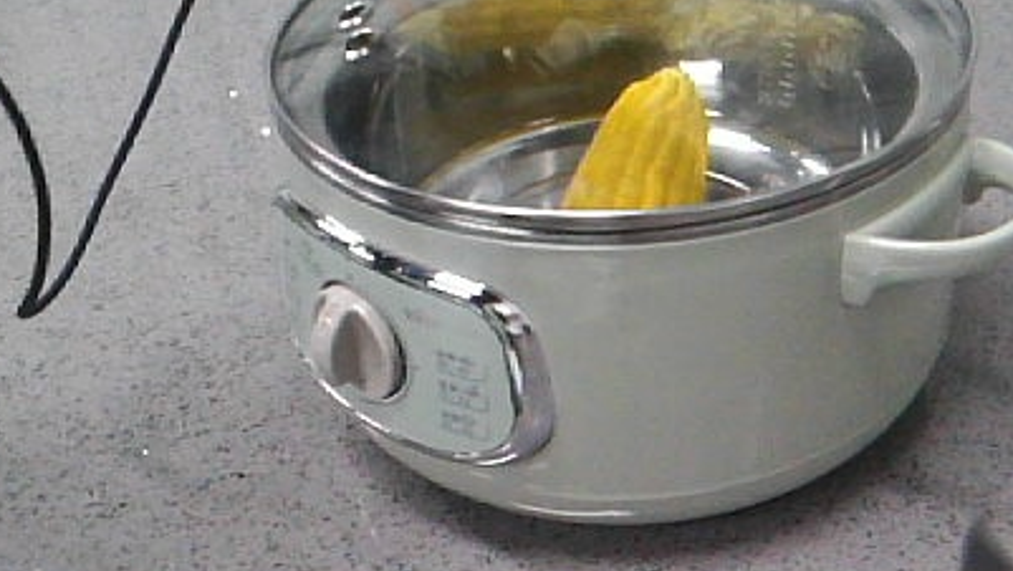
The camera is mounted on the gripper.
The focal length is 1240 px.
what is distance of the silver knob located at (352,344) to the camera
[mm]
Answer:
The camera is 382 millimetres from the silver knob located at (352,344).
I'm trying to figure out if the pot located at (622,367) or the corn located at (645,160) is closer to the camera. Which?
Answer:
The pot sits closer.
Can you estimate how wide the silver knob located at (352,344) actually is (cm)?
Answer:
Roughly 3.6 centimetres.
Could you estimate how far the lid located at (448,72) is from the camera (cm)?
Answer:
Its depth is about 50.5 centimetres.
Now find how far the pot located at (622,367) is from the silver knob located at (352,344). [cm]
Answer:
About 8.5 centimetres.
